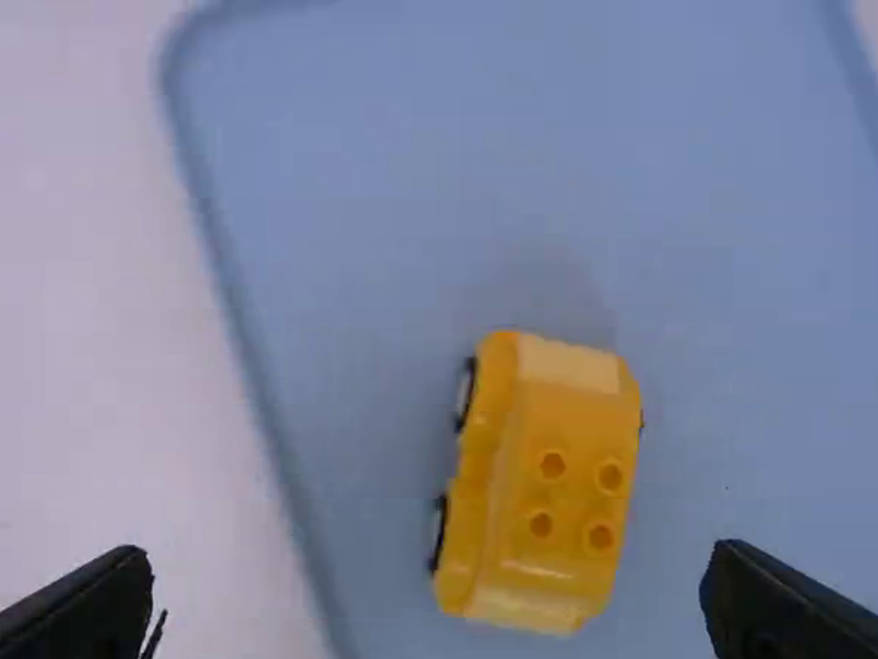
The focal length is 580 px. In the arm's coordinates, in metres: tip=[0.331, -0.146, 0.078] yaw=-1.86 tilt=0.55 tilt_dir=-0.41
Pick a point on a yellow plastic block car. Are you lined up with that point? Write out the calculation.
Yellow plastic block car: at (549, 416)
Going straight down, the gripper lands at: (408, 488)
Offset right in the image ≈ 0.040 m
Offset up in the image ≈ 0.027 m
Image right, in the arm's axes = (cos(yaw), sin(yaw)) = (cos(-1.86), sin(-1.86)) = (-0.285, -0.958)
Image up, in the arm's axes = (-sin(yaw), cos(yaw)) = (0.958, -0.285)
Move = offset right × image right + offset up × image up = 0.040 × (-0.285, -0.958) + 0.027 × (0.958, -0.285) = (0.014, -0.046) m
New position = tip + move = (0.331, -0.146) + (0.014, -0.046) = (0.345, -0.192) m
Distance to move = √(0.014² + (-0.046)²) = 0.048 m
Lined up (within 0.02 m)? 0.048 ≥ 0.02, so no
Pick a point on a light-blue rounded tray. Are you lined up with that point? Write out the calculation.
Light-blue rounded tray: at (651, 178)
Going straight down, the gripper lands at: (408, 488)
Offset right in the image ≈ 0.096 m
Offset up in the image ≈ 0.118 m
Image right, in the arm's axes = (cos(yaw), sin(yaw)) = (cos(-1.86), sin(-1.86)) = (-0.285, -0.958)
Image up, in the arm's axes = (-sin(yaw), cos(yaw)) = (0.958, -0.285)
Move = offset right × image right + offset up × image up = 0.096 × (-0.285, -0.958) + 0.118 × (0.958, -0.285) = (0.086, -0.126) m
New position = tip + move = (0.331, -0.146) + (0.086, -0.126) = (0.417, -0.272) m
Distance to move = √(0.086² + (-0.126)²) = 0.153 m
Lined up (within 0.02 m)? 0.153 ≥ 0.02, so no
